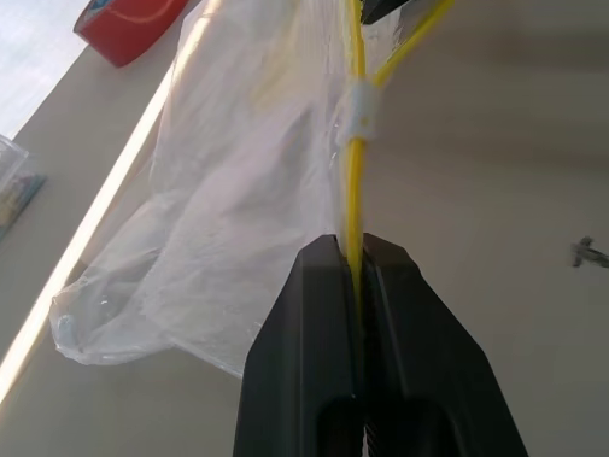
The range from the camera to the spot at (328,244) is 8.7 centimetres.
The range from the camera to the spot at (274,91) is 21.4 centimetres.
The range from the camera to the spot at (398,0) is 13.9 centimetres.
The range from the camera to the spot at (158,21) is 40.8 centimetres.
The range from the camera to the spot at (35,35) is 70.7 centimetres.
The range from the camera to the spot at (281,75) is 21.4 centimetres.
